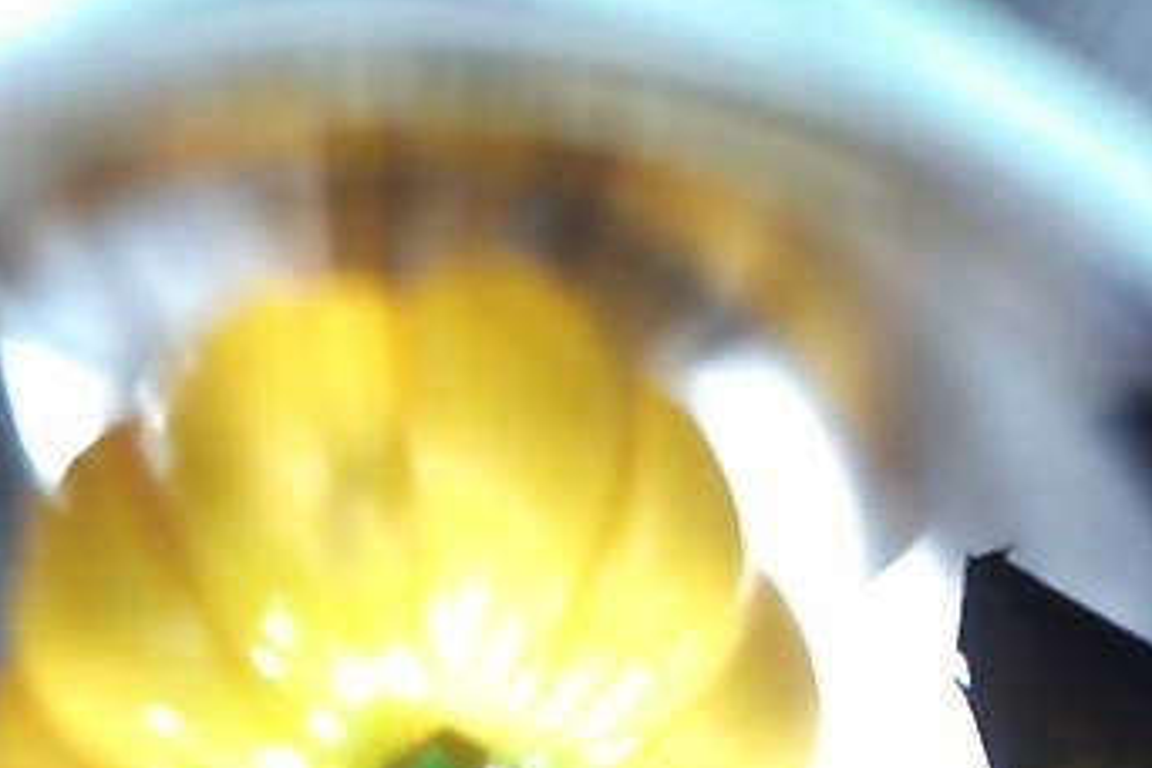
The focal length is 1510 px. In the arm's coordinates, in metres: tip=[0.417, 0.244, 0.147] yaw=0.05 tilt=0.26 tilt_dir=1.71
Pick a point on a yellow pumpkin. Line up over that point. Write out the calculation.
Yellow pumpkin: pixel (409, 702)
Spot straight below the gripper: (441, 580)
Offset right in the image ≈ -0.003 m
Offset up in the image ≈ -0.011 m
Image right, in the arm's axes = (cos(yaw), sin(yaw)) = (cos(0.05), sin(0.05)) = (0.999, 0.050)
Image up, in the arm's axes = (-sin(yaw), cos(yaw)) = (-0.050, 0.999)
Move = offset right · image right + offset up · image up = -0.003 · (0.999, 0.050) + (-0.011) · (-0.050, 0.999) = (-0.002, -0.011) m
New position = tip + move = (0.417, 0.244) + (-0.002, -0.011) = (0.415, 0.233) m
Distance to move = √((-0.002)² + (-0.011)²) = 0.011 m
Lined up before the move (within 0.02 m)? 0.011 < 0.02, so yes
